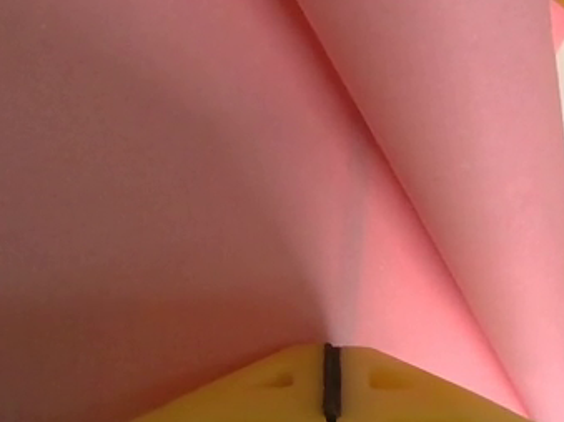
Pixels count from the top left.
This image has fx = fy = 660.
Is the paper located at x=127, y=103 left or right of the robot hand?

left

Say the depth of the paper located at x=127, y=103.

about 7.0cm

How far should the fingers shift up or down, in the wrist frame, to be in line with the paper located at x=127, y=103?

4.5cm up

